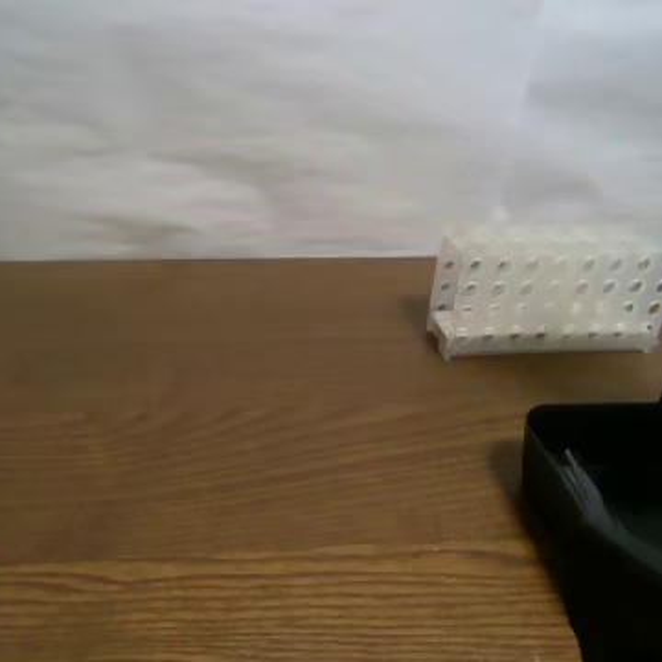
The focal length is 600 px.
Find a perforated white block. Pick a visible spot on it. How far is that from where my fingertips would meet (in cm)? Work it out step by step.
Where the fingertips would meet: at (269, 552), depth ~ 9.7 cm
Perforated white block: at (556, 287), depth ~ 45.2 cm
Ahead = object depth - fingertip depth = 45.2 - 9.7 = 35.5 cm
Right of the fingertips ~ 21.9 cm
Down from the fingertips ~ -7.0 cm
Distance = sqrt(ahead**2 + right**2 + down**2) = sqrt(35.5**2 + 21.9**2 + (-7.0)**2) = 42.3 cm
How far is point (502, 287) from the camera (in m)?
0.449
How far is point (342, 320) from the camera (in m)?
0.519
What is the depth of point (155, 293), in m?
0.561
